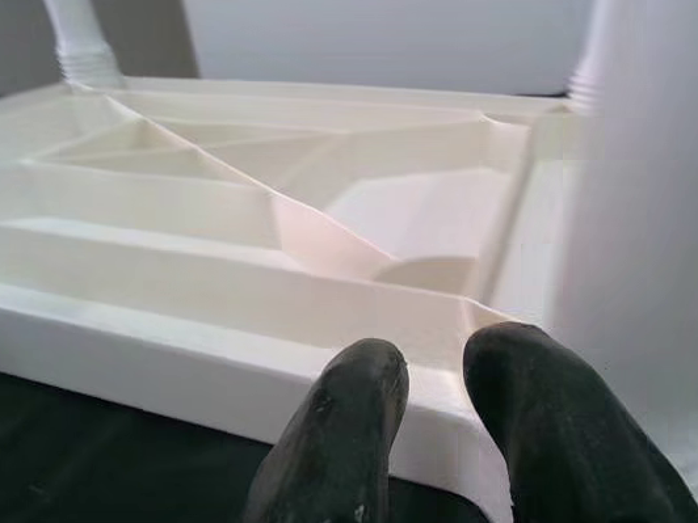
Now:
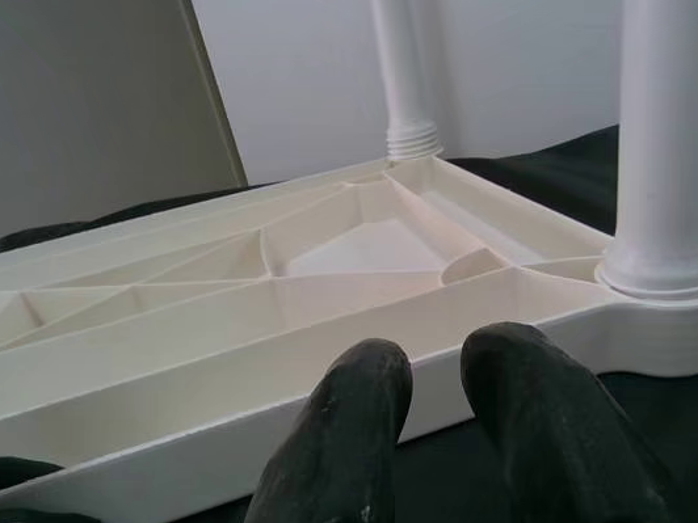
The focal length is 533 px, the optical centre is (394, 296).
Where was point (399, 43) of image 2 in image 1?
out of view
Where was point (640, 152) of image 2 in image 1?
moved
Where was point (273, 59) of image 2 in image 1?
out of view
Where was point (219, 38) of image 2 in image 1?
out of view
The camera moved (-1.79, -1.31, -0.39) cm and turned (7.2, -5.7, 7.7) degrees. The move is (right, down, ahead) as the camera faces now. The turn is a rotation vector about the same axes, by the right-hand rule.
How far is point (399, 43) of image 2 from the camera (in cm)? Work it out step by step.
Match in image 1: out of view, so can't triangulate
Estimated depth ≈ 44.0 cm
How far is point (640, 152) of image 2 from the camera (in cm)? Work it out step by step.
Match in image 1: it moved, so can't triangulate
Estimated depth ≈ 17.9 cm
